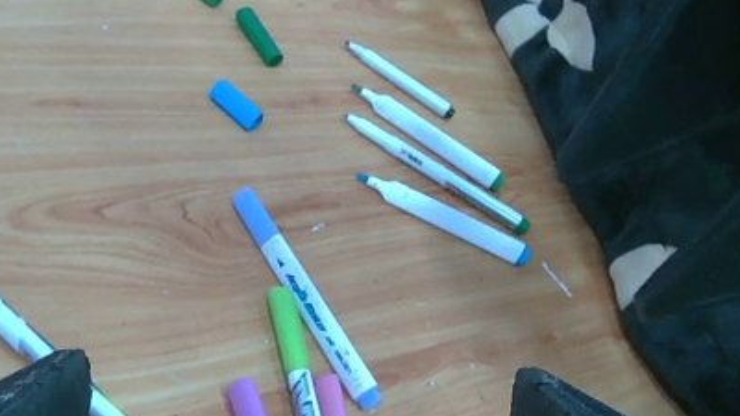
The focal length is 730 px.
Ignoring left-right and up-down, how far ahead of the fingers along the gripper's pointing direction is the blue cap at pixel (235,104)? Answer in cm.

24.6 cm

Test item: indicate whether the blue cap at pixel (235,104) is located left or right of the gripper.

left

how much left or right till im lined up with the green pen cap at pixel (283,309)
Answer in cm.

left: 1.0 cm

